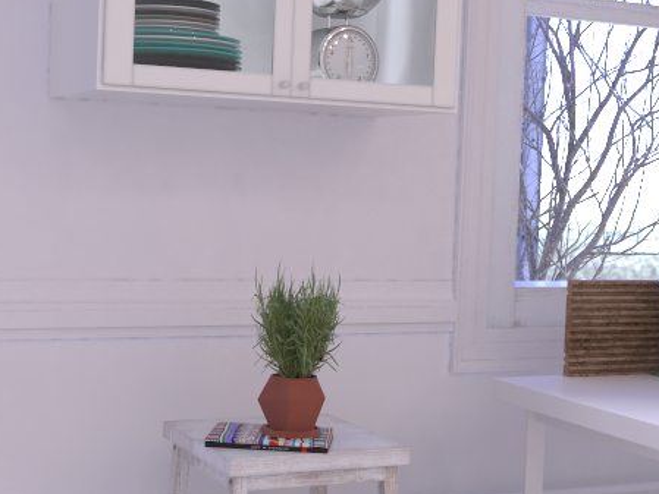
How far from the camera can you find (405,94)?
9.26 ft

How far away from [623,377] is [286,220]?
91cm

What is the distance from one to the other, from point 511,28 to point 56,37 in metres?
1.25

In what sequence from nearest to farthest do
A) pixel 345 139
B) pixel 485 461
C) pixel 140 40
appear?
pixel 140 40 → pixel 345 139 → pixel 485 461

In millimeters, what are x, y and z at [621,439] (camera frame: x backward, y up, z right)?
(-2825, -415, 631)

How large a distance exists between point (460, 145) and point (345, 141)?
1.07 feet

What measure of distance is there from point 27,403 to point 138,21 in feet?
3.02

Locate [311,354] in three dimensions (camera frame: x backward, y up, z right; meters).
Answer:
(-2.64, -0.22, -0.04)

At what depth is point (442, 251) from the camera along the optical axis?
11.0ft

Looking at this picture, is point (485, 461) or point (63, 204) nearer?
point (63, 204)

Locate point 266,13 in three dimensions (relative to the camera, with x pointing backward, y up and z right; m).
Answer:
(-2.67, 0.48, -0.13)

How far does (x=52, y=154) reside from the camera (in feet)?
9.49

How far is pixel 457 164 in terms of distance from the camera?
3.35 metres

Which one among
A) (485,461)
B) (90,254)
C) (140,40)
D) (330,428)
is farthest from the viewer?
(485,461)

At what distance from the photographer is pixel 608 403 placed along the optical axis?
2.80 metres

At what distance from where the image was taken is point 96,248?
295cm

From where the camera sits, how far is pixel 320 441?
8.55 feet

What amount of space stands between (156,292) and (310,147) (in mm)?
521

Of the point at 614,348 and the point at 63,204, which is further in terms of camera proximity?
the point at 614,348

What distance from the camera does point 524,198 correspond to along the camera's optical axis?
6.03 meters

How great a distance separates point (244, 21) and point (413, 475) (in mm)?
1324

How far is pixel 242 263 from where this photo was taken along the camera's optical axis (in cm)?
311

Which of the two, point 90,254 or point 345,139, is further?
point 345,139
